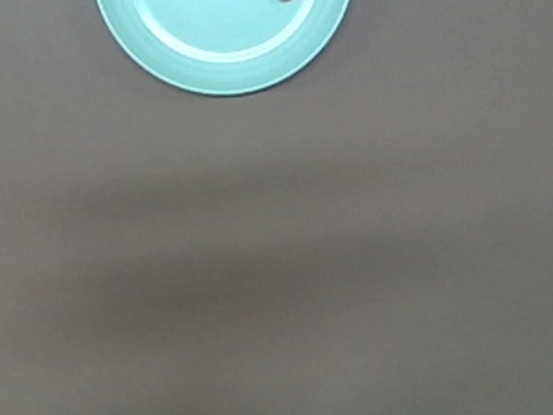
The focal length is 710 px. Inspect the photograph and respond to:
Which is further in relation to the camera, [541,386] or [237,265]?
[541,386]

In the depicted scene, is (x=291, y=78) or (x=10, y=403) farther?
(x=10, y=403)

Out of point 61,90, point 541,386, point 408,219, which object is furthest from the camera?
point 541,386

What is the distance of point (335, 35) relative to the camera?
56.3cm

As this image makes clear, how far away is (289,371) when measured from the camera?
64.2 centimetres

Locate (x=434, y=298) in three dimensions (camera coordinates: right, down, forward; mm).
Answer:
(133, 77, 631)

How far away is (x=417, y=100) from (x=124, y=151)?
0.793ft

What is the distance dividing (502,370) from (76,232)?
15.35 inches

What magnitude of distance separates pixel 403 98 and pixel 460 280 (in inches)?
6.50

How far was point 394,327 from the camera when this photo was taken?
0.636 metres

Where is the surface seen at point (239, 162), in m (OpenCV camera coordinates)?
(-0.031, -0.037, 0.586)

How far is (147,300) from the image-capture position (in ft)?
2.016

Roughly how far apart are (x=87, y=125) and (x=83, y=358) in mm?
210

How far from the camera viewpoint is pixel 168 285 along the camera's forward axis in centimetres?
61.2

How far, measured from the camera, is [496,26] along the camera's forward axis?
1.870ft

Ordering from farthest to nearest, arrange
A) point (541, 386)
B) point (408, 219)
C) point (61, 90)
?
point (541, 386) > point (408, 219) > point (61, 90)

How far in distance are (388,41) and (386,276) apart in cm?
19.7

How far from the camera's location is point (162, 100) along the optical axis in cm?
56.7

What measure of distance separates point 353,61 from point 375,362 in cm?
26.4

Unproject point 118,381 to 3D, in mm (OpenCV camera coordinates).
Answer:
(-142, 155, 634)

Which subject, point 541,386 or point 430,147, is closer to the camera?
point 430,147

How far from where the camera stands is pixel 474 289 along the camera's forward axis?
0.631m

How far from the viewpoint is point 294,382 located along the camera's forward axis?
2.116 feet
